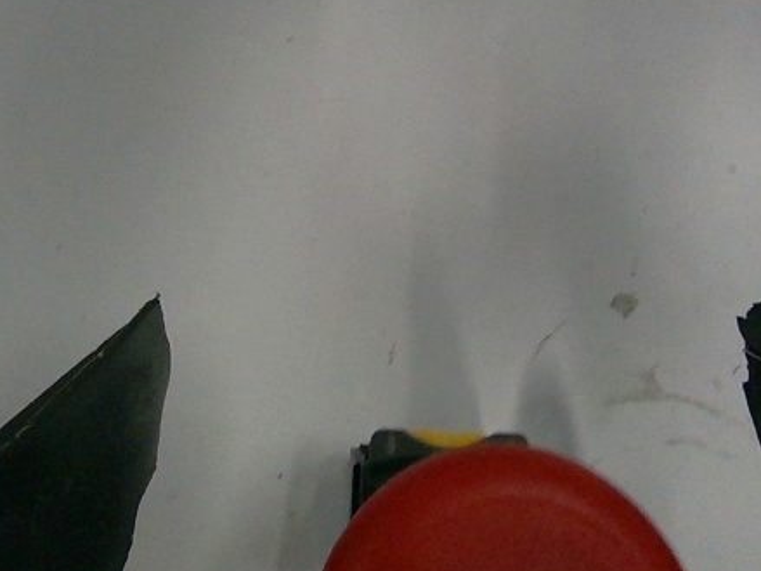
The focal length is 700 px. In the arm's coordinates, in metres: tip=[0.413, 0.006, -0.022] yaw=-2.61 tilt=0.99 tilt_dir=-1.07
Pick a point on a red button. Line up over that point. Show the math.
Red button: at (507, 525)
Where the gripper would land: (422, 396)
Gap right in the picture ≈ 0.002 m
Gap up in the picture ≈ -0.023 m
Picture right, in the arm's axes = (cos(yaw), sin(yaw)) = (cos(-2.61), sin(-2.61)) = (-0.862, -0.507)
Picture up, in the arm's axes = (-sin(yaw), cos(yaw)) = (0.507, -0.862)
Move = gap right * picture right + gap up * picture up = 0.002 * (-0.862, -0.507) + (-0.023) * (0.507, -0.862) = (-0.013, 0.019) m
Target = tip + move = (0.413, 0.006) + (-0.013, 0.019) = (0.400, 0.025) m
Length of the move = sqrt((-0.013)^2 + 0.019^2) = 0.023 m
Lined up already (within 0.02 m)? 0.023 >= 0.02, so no
